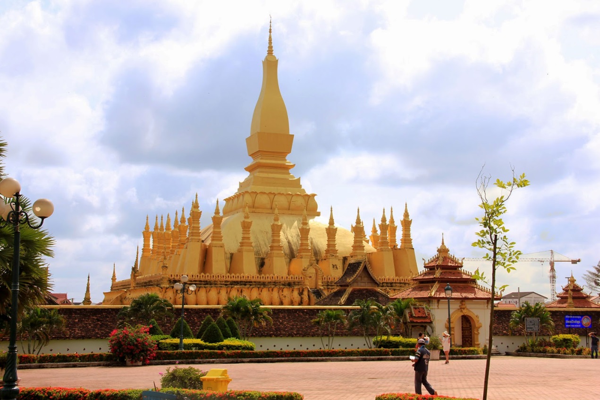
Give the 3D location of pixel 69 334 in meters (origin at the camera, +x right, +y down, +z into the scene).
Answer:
(-8.07, 4.71, 27.42)

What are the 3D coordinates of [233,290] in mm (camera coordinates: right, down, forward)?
(-3306, 4478, 38938)

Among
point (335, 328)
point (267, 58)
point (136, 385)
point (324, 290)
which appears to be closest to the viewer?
point (136, 385)

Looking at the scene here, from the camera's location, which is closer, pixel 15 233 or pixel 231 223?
pixel 15 233

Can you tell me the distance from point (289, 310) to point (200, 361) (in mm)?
6746

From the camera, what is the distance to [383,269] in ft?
141

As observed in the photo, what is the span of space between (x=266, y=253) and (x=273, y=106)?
10217 mm

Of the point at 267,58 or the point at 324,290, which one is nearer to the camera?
the point at 324,290

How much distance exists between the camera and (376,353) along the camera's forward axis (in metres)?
28.4

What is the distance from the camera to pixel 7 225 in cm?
1481

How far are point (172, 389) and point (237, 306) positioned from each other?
16.0 metres

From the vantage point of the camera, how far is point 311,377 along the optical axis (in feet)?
66.2

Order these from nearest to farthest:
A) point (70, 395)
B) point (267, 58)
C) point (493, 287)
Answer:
1. point (493, 287)
2. point (70, 395)
3. point (267, 58)

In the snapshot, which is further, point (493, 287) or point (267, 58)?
point (267, 58)

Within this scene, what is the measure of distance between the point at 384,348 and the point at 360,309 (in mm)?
1912

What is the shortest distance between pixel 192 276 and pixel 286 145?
44.2ft

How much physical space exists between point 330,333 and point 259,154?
797 inches

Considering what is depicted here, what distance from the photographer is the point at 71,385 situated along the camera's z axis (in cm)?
1812

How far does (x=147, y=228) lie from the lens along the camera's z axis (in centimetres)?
5384

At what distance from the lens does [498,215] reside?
39.8 ft

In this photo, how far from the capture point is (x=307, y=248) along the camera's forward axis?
42219mm

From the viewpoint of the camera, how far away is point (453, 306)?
3088 centimetres

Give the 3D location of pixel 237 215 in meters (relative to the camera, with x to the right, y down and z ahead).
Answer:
(-3.61, 0.90, 45.44)
